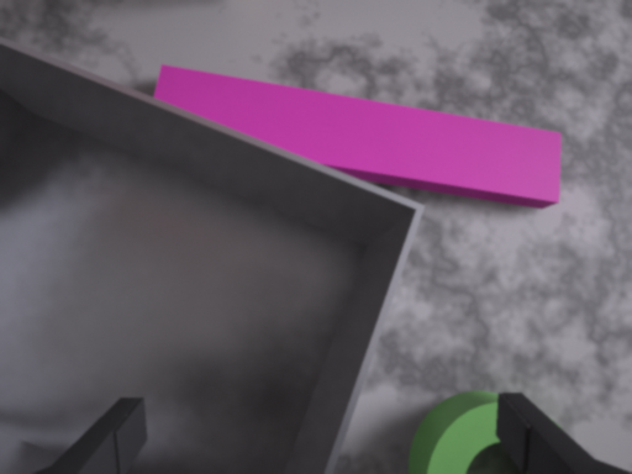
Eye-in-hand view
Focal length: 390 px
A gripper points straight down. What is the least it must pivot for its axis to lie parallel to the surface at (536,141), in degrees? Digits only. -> 90
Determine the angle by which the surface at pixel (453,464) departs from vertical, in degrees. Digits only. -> 90
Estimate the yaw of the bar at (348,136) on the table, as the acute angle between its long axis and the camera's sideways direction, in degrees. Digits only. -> 8
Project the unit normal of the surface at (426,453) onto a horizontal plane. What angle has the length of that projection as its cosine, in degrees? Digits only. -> 2
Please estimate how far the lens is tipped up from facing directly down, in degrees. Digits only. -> 11
